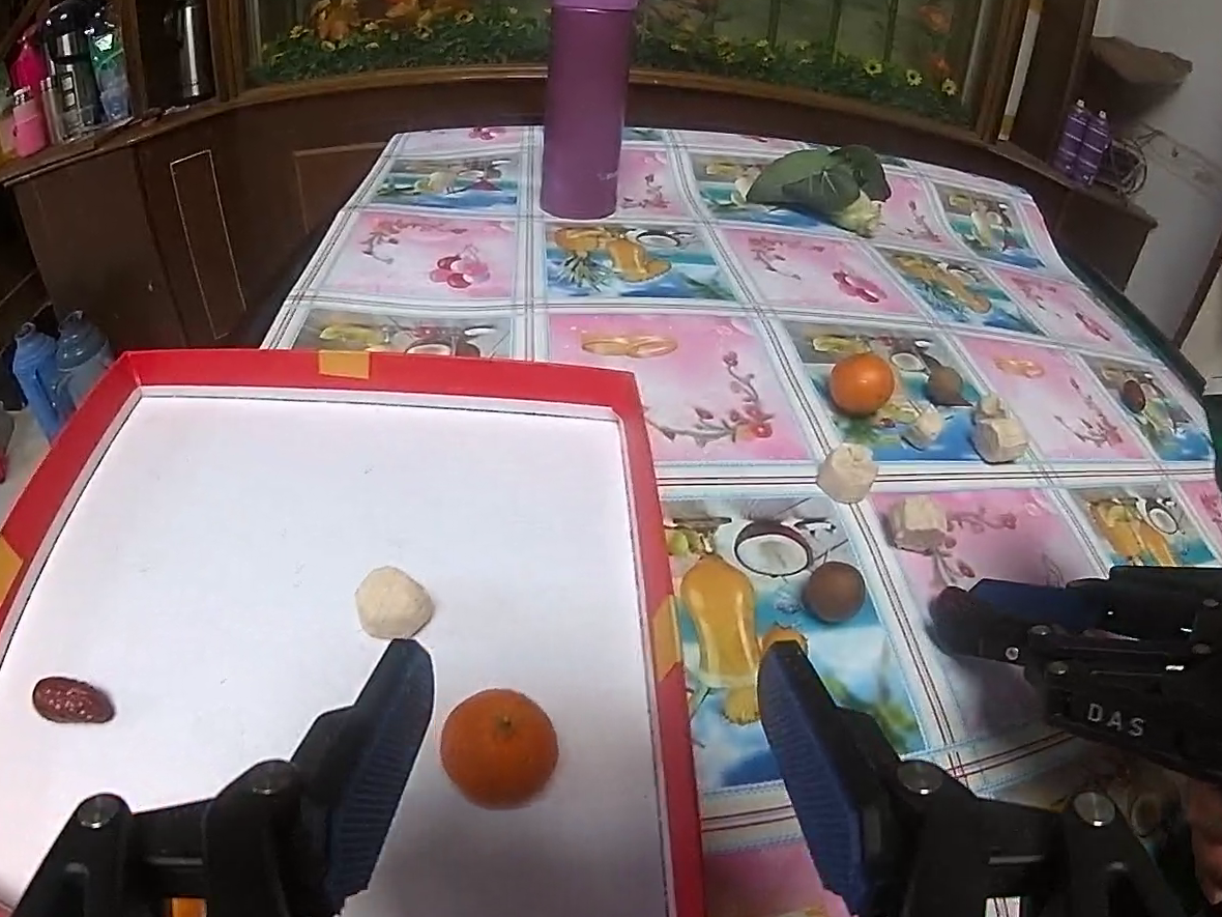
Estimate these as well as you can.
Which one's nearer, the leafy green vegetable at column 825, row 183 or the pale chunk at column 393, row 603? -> The pale chunk.
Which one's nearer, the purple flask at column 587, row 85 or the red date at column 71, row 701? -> The red date.
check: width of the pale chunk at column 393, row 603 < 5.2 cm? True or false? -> True.
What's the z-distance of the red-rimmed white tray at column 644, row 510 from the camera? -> 0.242 m.
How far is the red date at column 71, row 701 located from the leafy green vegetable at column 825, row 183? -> 0.632 m.
